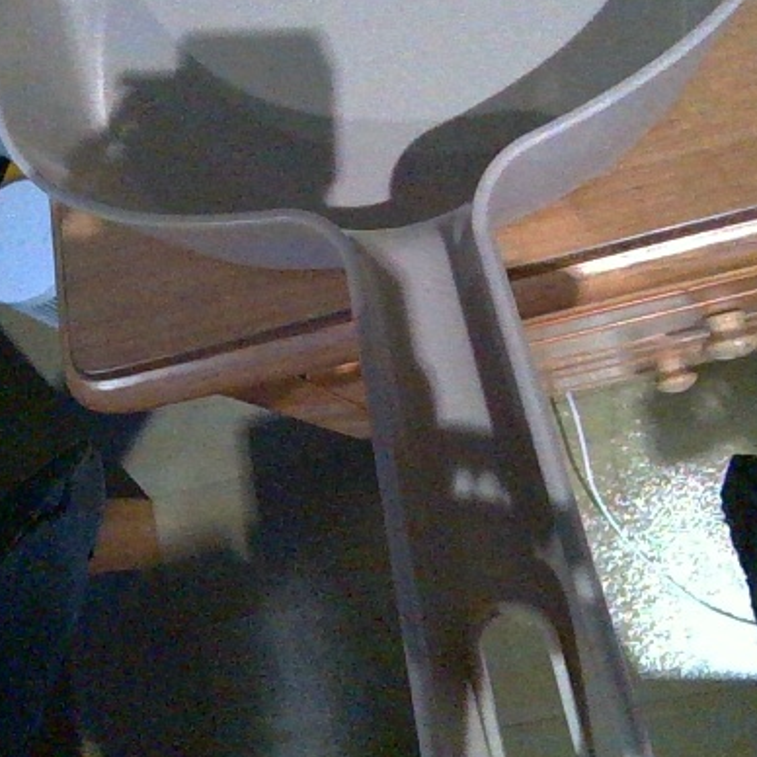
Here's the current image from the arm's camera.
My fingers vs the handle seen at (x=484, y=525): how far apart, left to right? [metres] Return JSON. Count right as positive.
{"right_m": 0.016}

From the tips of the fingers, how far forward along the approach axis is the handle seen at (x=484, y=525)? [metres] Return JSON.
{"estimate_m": 0.020}

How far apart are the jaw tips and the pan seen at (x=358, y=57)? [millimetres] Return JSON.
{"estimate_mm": 178}

